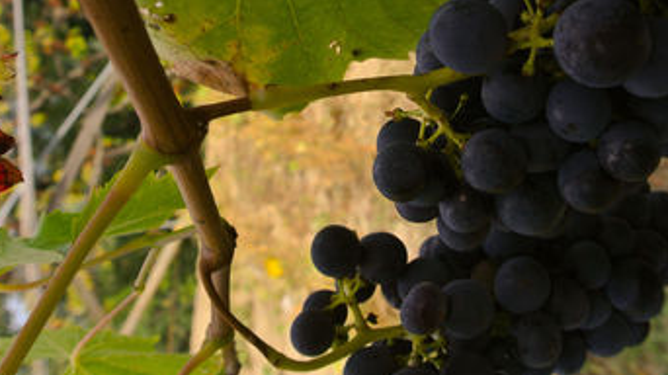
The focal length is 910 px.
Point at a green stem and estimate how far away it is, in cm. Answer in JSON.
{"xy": [327, 90], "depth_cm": 15.3}
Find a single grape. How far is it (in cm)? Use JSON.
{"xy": [600, 40], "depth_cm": 13.1}
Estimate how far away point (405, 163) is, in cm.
15.3
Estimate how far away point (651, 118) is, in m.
0.146
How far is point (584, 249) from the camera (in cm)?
18.5
